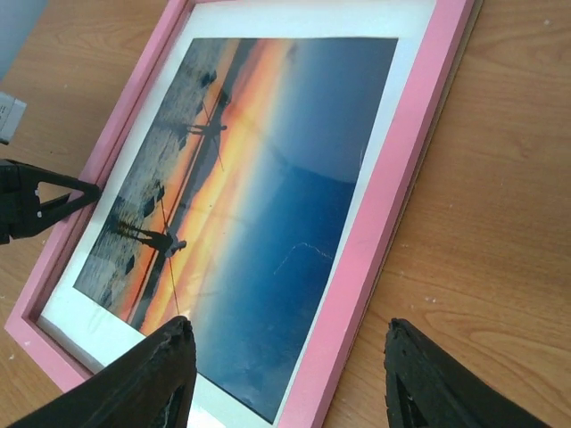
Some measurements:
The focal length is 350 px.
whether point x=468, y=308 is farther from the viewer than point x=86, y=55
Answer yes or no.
No

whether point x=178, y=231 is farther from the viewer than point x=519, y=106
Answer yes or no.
Yes

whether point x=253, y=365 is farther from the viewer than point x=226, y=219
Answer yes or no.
No

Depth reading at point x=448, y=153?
0.240 metres

